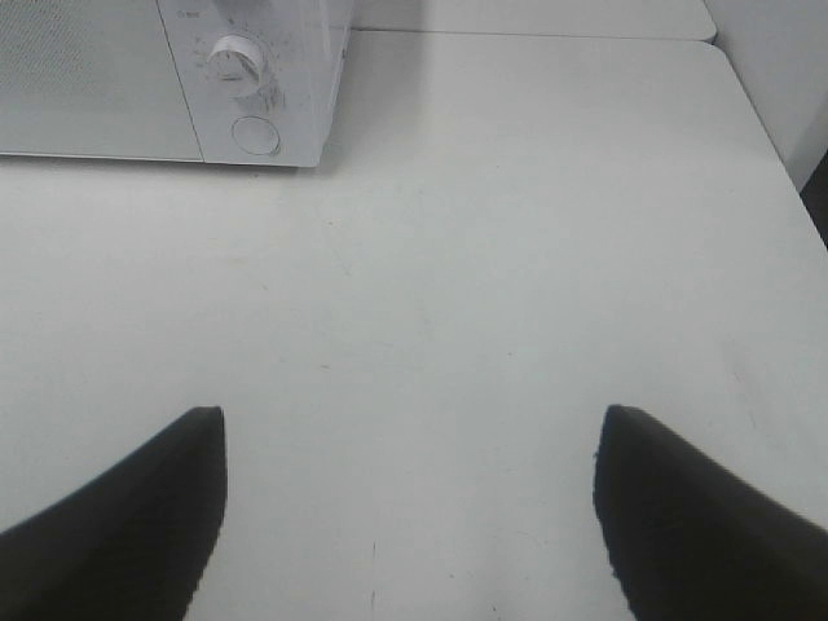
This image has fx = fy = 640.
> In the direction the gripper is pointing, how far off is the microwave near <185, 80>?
0.387 m
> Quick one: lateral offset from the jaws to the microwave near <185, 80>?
left 0.154 m
